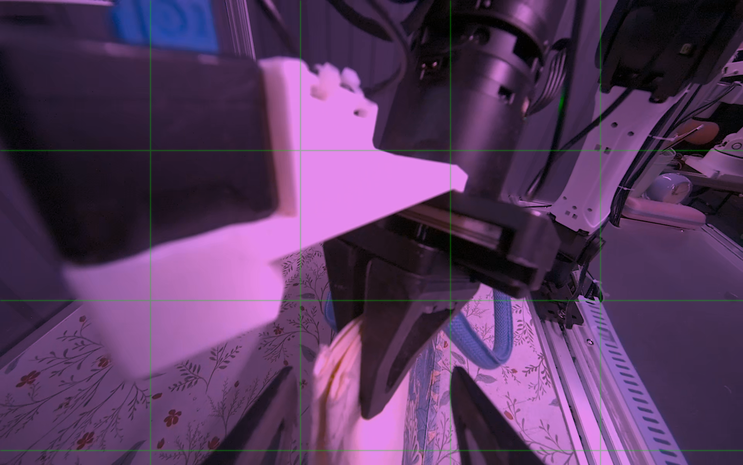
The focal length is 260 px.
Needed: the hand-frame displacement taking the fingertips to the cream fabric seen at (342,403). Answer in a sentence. In the end effector's own frame, reaching the cream fabric seen at (342,403) takes a move of 11 millimeters to the left, 8 millimeters down and 3 millimeters back.
